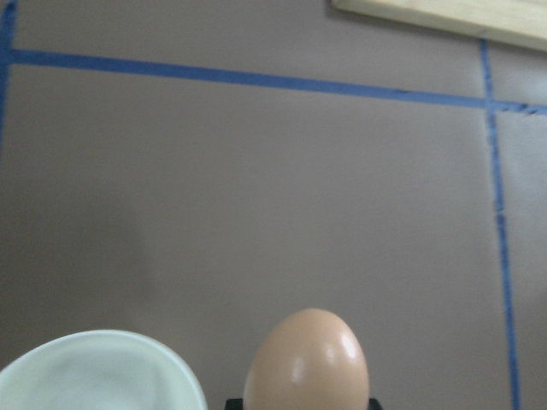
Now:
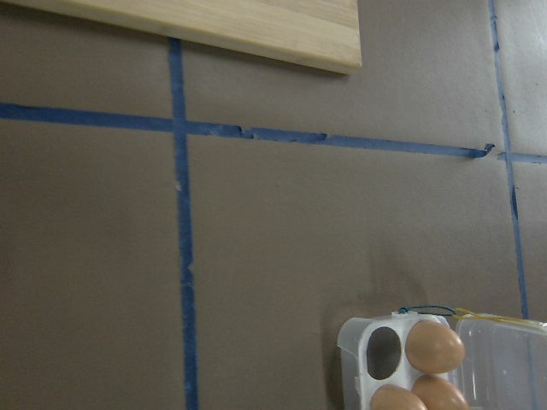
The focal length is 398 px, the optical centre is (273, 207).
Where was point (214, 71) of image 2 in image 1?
[507, 62]
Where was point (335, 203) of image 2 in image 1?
out of view
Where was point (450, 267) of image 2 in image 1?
out of view
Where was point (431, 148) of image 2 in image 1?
out of view
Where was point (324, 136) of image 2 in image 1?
out of view
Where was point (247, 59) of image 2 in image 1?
[526, 52]
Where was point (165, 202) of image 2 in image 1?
[487, 162]
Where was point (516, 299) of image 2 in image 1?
out of view
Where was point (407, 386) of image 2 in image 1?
out of view
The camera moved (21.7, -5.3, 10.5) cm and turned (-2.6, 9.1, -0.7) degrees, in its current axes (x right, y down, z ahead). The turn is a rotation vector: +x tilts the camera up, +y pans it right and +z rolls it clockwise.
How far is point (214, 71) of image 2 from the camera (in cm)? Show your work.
Match in image 1: (507, 62)
Lens distortion: small
Without the rotation = (507, 62) rotated by (2.6, -9.1, 0.7) degrees = (433, 55)
Disparity in x = 433 - 214 = 219 px
Pixels from centre = 433 - 273 = 160 px
Depth = (focal length * move right - pixels from centre * move ahead) / disparity = (398 * 21.7 - 160 * 10.5) / 219 = (8636.6 - 1680) / 219 = 6956.6 / 219 = 31.8 cm
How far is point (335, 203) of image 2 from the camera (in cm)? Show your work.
Match in image 1: out of view, so can't triangulate
Depth ~ 35.8 cm
